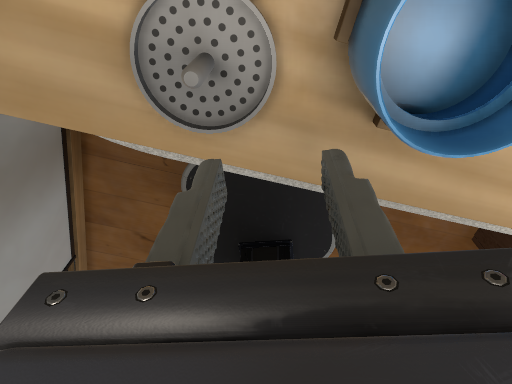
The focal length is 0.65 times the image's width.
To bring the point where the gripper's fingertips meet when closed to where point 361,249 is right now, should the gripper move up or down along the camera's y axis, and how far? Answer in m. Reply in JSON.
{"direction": "down", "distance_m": 0.026}

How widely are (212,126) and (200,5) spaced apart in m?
0.09

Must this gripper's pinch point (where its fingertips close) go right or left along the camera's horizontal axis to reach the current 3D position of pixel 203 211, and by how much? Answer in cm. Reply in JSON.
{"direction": "left", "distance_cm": 2.7}

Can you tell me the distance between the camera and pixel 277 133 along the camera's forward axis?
282mm

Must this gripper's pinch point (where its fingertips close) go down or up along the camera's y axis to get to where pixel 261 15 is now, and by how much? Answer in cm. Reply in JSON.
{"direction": "up", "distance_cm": 10.8}

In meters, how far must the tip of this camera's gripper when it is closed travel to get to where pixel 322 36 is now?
0.13

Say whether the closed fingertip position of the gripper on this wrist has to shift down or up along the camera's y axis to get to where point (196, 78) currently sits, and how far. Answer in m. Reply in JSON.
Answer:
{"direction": "up", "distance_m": 0.060}

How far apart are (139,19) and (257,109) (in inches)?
3.97

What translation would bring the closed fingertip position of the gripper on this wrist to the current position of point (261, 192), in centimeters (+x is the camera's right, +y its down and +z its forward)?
(0.9, 1.1, 87.4)

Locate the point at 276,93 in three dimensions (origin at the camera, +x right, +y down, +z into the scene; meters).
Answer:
(0.016, -0.077, 0.264)

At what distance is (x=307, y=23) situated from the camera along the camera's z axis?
0.24 meters

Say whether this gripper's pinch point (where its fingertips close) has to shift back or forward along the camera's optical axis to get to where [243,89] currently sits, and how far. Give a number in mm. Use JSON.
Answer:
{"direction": "forward", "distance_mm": 96}

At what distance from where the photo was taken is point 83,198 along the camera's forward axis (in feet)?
4.53

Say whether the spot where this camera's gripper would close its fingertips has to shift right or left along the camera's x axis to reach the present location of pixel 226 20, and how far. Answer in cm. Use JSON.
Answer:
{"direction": "left", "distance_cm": 2.8}

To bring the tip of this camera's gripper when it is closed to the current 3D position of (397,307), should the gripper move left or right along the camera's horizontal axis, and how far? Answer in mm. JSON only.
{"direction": "right", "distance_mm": 18}

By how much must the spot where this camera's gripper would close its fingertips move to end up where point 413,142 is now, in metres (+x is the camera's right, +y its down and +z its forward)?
(0.086, -0.020, 0.039)

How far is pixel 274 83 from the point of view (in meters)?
0.26

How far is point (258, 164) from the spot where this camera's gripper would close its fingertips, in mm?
135

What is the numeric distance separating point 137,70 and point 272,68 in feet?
0.33

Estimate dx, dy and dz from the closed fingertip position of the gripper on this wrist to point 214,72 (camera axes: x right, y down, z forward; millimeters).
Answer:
(-39, -80, 91)
